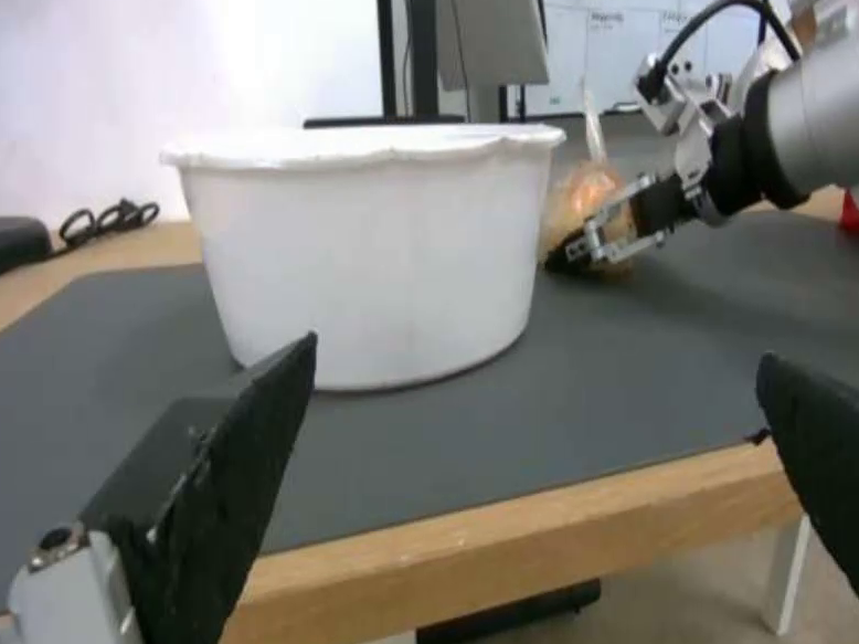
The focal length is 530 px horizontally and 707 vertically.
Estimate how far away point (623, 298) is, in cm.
41.4
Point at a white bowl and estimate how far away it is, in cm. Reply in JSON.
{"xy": [384, 241], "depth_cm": 25.0}
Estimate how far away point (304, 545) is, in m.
0.200
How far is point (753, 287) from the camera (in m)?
0.439
